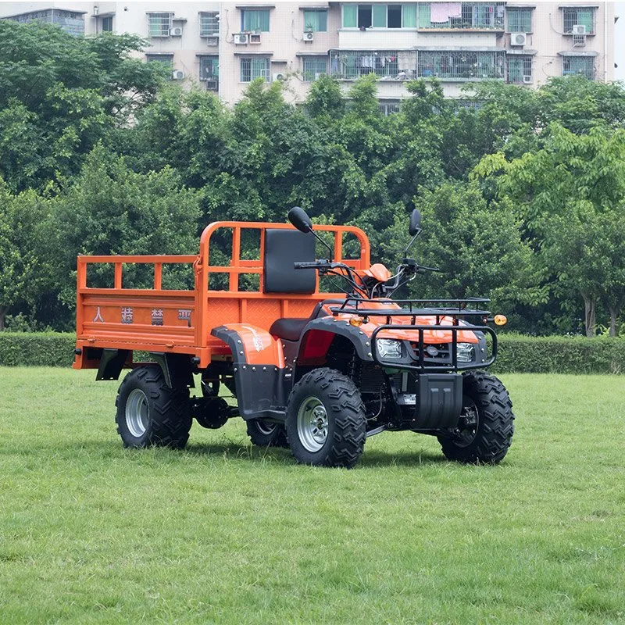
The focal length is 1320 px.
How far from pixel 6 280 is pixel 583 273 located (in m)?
16.0

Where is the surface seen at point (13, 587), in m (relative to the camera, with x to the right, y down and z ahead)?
(-1.37, 1.26, 6.02)

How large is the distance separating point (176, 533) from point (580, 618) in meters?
2.60

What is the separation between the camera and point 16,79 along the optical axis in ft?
152

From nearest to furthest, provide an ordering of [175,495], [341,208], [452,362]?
[175,495], [452,362], [341,208]

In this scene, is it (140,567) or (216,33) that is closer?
(140,567)

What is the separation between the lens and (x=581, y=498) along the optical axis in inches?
347

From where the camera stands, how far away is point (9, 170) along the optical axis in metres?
44.2

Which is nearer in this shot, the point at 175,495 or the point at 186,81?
the point at 175,495

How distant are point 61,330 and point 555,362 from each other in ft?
56.6

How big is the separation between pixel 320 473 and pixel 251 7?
185ft

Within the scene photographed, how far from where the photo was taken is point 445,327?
10266 mm

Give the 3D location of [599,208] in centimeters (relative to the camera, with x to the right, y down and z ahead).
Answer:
(884, -321, 4050)

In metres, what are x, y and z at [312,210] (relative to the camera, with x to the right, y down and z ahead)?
(0.01, -3.49, 45.00)

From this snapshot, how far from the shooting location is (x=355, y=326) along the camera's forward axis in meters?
10.4

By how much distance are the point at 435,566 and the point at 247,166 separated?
3795 cm

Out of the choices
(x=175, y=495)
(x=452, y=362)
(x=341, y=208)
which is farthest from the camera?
(x=341, y=208)

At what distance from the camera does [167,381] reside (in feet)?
39.4

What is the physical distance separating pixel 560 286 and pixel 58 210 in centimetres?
1509

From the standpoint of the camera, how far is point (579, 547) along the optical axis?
271 inches

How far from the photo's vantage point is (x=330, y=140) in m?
45.3

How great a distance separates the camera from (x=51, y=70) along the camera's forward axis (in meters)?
46.2

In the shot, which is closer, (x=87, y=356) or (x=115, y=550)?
(x=115, y=550)
